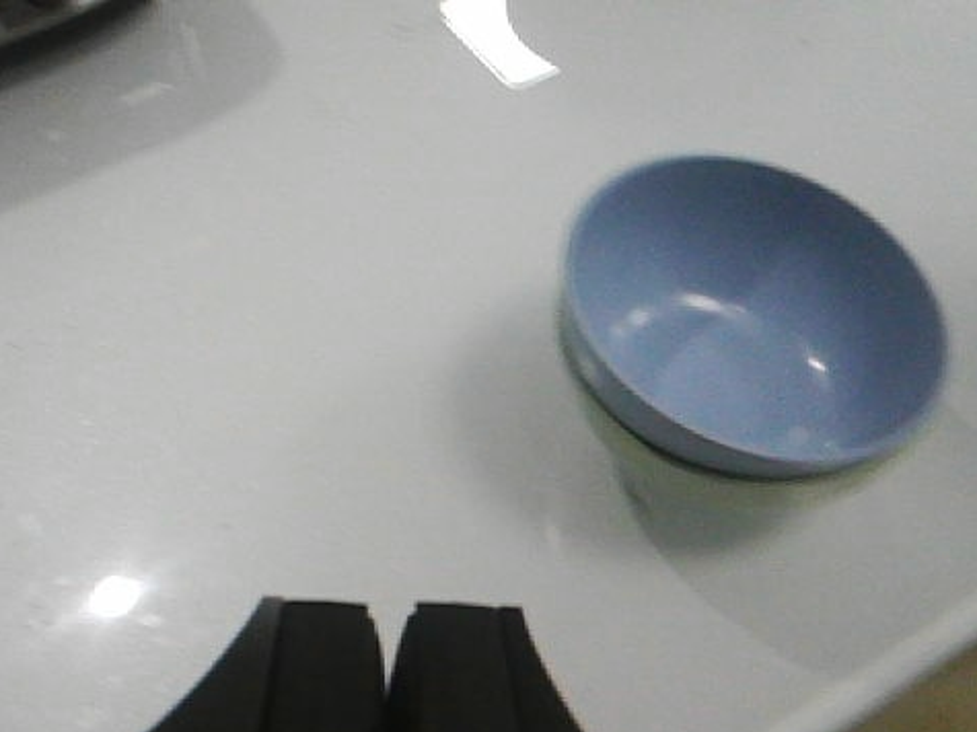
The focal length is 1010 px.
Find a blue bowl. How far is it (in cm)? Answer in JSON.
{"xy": [749, 319], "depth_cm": 41.0}
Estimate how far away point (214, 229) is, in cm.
49.0
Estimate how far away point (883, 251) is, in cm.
37.3
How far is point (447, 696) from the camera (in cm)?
9.5
